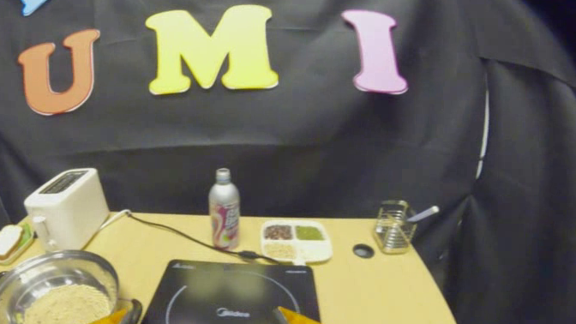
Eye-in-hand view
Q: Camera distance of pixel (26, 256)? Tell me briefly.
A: It's roughly 0.41 metres from the lens.
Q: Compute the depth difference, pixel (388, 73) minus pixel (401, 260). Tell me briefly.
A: 0.14 metres more distance.
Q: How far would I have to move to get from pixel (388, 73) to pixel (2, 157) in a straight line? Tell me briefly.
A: About 1.34 metres apart.
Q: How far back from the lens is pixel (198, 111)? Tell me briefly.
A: It's roughly 0.71 metres from the lens.
